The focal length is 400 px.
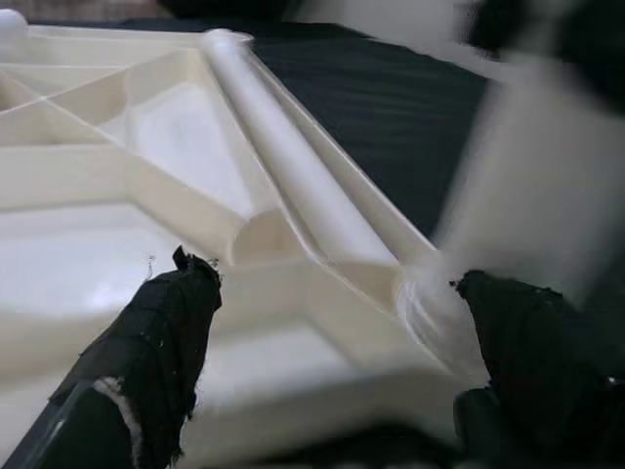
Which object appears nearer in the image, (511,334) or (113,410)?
(113,410)

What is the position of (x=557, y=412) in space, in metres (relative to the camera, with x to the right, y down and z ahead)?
(0.041, 0.030, 0.068)

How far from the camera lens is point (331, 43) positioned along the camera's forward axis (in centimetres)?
82.2

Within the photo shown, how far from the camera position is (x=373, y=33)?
84.3 centimetres

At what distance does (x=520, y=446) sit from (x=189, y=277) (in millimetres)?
74

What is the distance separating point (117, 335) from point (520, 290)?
0.252 ft

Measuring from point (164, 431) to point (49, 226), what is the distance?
0.189m

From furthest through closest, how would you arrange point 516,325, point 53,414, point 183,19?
point 183,19 > point 516,325 > point 53,414

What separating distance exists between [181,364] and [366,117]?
1.321 ft

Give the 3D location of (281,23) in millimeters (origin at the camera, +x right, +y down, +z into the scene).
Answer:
(-77, -456, 863)

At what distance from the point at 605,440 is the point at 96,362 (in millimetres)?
78

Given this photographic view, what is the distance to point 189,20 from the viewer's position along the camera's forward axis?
0.823m

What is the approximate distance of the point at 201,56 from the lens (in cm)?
40.9

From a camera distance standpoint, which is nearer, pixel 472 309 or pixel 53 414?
pixel 53 414

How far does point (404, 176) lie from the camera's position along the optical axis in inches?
12.60

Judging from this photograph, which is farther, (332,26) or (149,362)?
(332,26)

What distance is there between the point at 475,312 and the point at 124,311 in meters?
0.077

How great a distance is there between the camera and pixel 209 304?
0.314ft

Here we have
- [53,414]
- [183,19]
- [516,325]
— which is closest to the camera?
[53,414]

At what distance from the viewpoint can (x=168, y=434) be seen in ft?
0.227

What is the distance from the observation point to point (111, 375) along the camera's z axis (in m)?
0.057

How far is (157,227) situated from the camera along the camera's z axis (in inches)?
8.72

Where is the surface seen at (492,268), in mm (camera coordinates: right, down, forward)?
(48, 9, 110)
